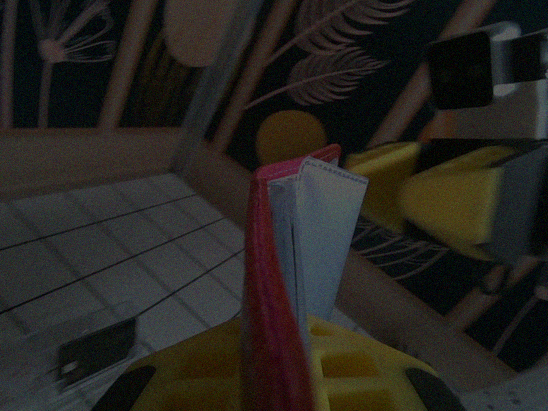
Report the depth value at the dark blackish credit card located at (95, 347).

about 0.354 m

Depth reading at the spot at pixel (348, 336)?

about 0.076 m

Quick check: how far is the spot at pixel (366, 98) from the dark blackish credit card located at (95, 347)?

about 0.651 m

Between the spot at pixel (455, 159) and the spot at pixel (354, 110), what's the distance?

about 0.603 m

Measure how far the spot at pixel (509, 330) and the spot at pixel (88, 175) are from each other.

about 0.935 m

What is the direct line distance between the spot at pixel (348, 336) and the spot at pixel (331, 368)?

about 0.008 m

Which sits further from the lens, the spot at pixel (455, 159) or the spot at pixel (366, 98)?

the spot at pixel (366, 98)

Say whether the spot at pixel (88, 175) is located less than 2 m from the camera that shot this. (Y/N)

Y

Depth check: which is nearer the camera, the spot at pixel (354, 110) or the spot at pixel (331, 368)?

the spot at pixel (331, 368)

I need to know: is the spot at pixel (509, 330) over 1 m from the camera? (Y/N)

N

